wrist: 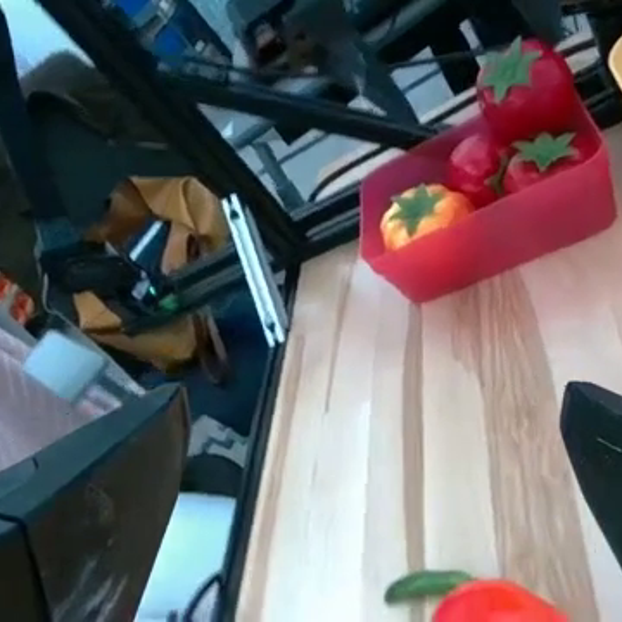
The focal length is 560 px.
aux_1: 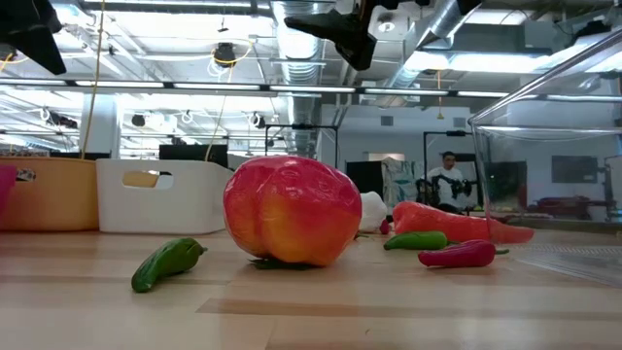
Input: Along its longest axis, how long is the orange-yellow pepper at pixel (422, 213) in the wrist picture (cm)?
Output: That's around 6.6 cm.
